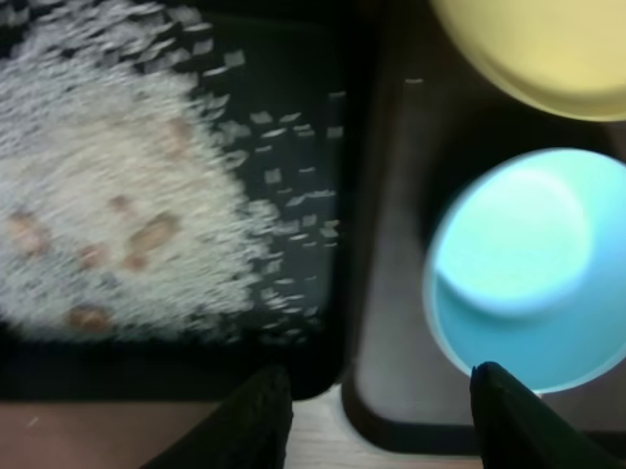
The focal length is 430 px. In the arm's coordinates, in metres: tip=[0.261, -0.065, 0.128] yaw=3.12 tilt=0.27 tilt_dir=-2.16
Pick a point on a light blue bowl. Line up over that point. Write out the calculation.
Light blue bowl: at (549, 272)
Where the gripper would land: (337, 242)
Error right in the picture ≈ 0.121 m
Error up in the picture ≈ -0.019 m
Picture right, in the arm's axes = (cos(yaw), sin(yaw)) = (cos(3.12), sin(3.12)) = (-1.000, 0.022)
Picture up, in the arm's axes = (-sin(yaw), cos(yaw)) = (-0.022, -1.000)
Move = error right * picture right + error up * picture up = 0.121 * (-1.000, 0.022) + (-0.019) * (-0.022, -1.000) = (-0.121, 0.022) m
New position = tip + move = (0.261, -0.065) + (-0.121, 0.022) = (0.140, -0.043) m
Distance to move = sqrt((-0.121)^2 + 0.022^2) = 0.123 m
Lined up to begin with (within 0.02 m)? 0.123 >= 0.02, so no
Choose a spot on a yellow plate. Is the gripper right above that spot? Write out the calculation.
Yellow plate: at (599, 59)
Where the gripper would land: (337, 242)
Error right in the picture ≈ 0.137 m
Error up in the picture ≈ 0.097 m
Picture right, in the arm's axes = (cos(yaw), sin(yaw)) = (cos(3.12), sin(3.12)) = (-1.000, 0.022)
Picture up, in the arm's axes = (-sin(yaw), cos(yaw)) = (-0.022, -1.000)
Move = error right * picture right + error up * picture up = 0.137 * (-1.000, 0.022) + 0.097 * (-0.022, -1.000) = (-0.139, -0.094) m
New position = tip + move = (0.261, -0.065) + (-0.139, -0.094) = (0.122, -0.159) m
Distance to move = sqrt((-0.139)^2 + (-0.094)^2) = 0.168 m
Lined up (within 0.02 m)? 0.168 >= 0.02, so no
